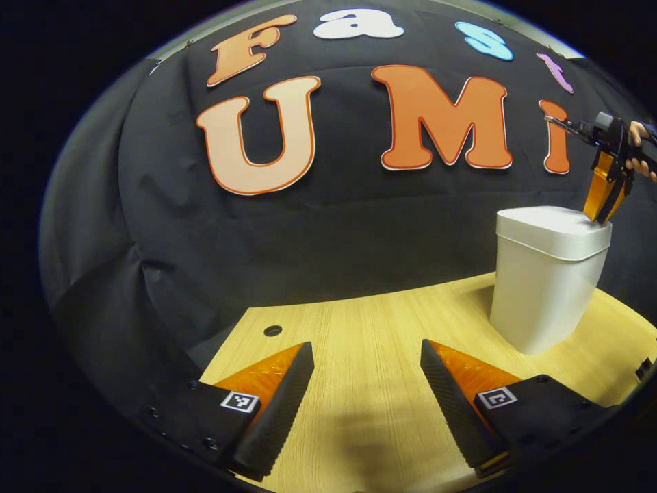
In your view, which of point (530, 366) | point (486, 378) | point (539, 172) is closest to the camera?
point (486, 378)

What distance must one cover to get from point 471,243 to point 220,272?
29.9cm

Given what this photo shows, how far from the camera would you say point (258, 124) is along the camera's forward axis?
0.169 meters

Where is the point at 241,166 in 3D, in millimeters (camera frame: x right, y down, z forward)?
(-87, -86, 188)

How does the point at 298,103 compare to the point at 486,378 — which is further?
the point at 298,103

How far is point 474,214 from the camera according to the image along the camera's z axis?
19.1 cm

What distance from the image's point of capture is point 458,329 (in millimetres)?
181

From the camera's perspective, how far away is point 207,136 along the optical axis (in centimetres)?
17.8

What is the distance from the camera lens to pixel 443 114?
0.470 feet

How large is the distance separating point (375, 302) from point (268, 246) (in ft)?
0.468

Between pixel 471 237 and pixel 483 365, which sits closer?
pixel 483 365

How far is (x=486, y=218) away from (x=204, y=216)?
31.1cm

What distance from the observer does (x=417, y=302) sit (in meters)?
0.234

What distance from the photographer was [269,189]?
19.4 centimetres

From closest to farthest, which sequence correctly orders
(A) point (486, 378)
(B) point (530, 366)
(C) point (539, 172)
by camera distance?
(A) point (486, 378) < (B) point (530, 366) < (C) point (539, 172)

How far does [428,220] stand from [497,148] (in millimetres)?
120

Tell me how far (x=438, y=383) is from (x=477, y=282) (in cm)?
20.0

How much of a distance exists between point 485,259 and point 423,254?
3.55 inches

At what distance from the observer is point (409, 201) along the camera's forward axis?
7.49 inches

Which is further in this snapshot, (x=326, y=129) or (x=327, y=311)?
(x=327, y=311)

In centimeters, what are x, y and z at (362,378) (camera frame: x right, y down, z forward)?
(2.5, 13.0, 15.8)

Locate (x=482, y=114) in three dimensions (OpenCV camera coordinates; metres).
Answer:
(0.141, -0.150, 0.135)

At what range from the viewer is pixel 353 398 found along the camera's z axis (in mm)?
138
